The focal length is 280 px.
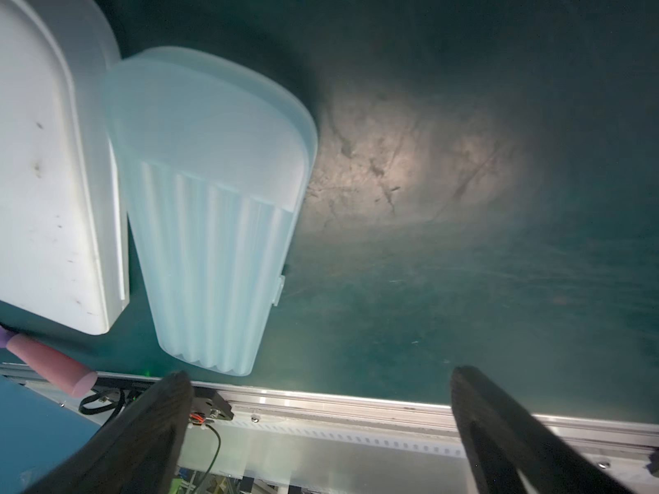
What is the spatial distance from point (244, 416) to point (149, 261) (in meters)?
0.27

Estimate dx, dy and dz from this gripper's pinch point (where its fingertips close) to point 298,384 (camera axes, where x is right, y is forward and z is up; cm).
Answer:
(-2.4, 16.2, -7.1)

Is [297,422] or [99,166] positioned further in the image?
[297,422]

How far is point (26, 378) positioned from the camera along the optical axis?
0.41 meters

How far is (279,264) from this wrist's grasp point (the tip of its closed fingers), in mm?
55

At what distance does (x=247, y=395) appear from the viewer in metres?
0.29

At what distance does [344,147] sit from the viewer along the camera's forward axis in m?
0.11

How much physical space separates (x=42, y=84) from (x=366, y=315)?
171 mm

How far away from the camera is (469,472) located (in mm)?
351

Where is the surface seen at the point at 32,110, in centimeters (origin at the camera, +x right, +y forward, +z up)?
(-9.2, 8.0, 3.9)

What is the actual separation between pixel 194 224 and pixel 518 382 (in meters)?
0.24

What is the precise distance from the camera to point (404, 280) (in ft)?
0.51

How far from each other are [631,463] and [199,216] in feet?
1.28

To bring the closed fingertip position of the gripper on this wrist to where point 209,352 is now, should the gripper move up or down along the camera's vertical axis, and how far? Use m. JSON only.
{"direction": "down", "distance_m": 0.023}

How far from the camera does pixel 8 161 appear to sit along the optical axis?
0.09m

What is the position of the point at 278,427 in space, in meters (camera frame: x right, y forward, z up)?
(-0.064, 0.347, -0.208)

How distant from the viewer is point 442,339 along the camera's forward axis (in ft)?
0.61

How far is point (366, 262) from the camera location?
14.6cm

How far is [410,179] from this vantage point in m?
0.11

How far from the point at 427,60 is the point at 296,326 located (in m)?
0.16

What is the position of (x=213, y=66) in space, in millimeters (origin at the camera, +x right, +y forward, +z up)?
(-35, 80, 51)

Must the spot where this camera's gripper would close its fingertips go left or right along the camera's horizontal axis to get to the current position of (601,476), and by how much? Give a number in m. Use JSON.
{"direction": "right", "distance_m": 0.059}

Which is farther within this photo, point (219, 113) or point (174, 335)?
point (174, 335)

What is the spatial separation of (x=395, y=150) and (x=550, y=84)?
0.05 meters

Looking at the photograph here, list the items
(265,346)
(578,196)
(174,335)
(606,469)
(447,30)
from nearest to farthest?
(447,30) < (578,196) < (174,335) < (265,346) < (606,469)

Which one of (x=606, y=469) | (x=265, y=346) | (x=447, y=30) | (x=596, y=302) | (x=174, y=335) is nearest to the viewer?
(x=447, y=30)

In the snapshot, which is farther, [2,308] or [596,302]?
[2,308]
